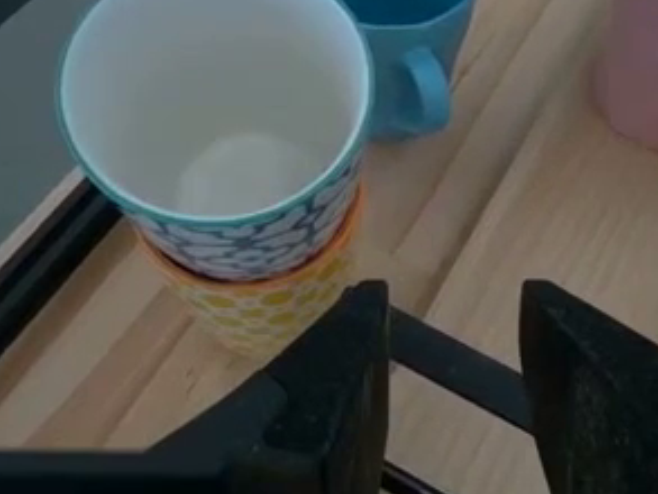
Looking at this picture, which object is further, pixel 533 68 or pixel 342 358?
pixel 533 68

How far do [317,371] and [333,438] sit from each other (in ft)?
0.043

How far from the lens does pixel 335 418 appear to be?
0.220 feet

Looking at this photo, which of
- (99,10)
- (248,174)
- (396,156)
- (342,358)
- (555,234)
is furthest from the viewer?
(396,156)

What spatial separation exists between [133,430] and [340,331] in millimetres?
273

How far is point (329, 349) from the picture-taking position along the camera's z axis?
0.082 meters

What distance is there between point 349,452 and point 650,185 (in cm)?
30.6

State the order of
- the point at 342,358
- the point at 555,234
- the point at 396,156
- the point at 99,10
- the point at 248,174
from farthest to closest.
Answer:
the point at 396,156, the point at 555,234, the point at 248,174, the point at 99,10, the point at 342,358

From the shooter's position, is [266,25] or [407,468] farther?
[407,468]

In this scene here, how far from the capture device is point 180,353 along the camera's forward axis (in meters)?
0.353

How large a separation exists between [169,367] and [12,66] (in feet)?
4.590

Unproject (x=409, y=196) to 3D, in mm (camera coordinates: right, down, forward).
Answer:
(44, -27, 385)

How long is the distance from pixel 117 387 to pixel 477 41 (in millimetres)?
278

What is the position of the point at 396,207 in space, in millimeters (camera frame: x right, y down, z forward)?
(36, -21, 383)

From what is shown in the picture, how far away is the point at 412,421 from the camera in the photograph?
0.945 ft

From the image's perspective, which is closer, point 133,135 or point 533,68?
point 133,135

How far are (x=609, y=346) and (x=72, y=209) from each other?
1.099ft

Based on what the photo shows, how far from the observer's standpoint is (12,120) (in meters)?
1.482

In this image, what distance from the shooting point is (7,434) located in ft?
1.112

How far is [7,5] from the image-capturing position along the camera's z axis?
5.355ft

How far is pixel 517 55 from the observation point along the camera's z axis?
0.426 m

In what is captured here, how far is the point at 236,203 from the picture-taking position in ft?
0.839

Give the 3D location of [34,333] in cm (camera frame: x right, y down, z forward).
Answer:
(-13.7, 4.0, 35.9)
